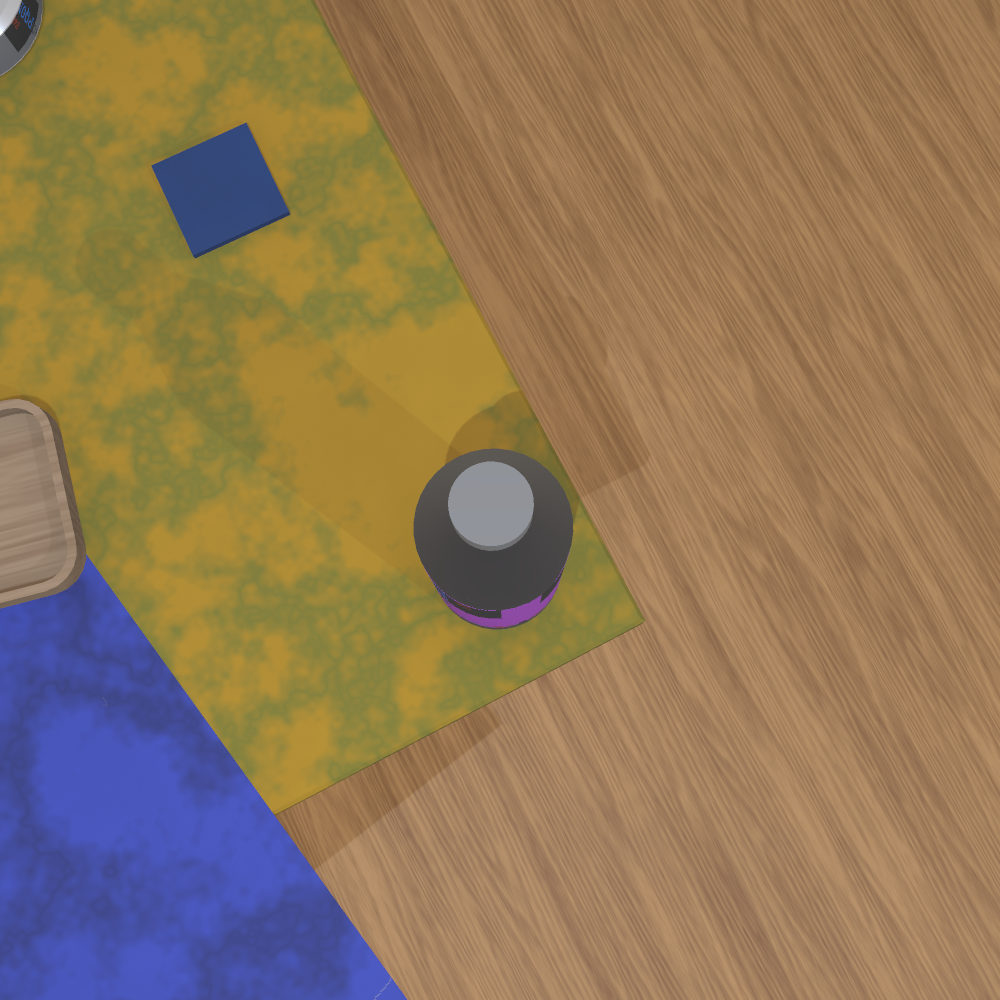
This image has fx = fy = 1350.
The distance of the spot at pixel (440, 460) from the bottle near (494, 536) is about 20 centimeters.
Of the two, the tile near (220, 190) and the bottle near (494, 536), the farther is the tile.
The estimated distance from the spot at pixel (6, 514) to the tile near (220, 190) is 19 centimeters.
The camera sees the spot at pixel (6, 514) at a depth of 66 centimeters.
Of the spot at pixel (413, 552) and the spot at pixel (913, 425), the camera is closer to the spot at pixel (413, 552).
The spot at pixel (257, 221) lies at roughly 68 centimeters from the camera.
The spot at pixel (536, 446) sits 67 centimeters from the camera.
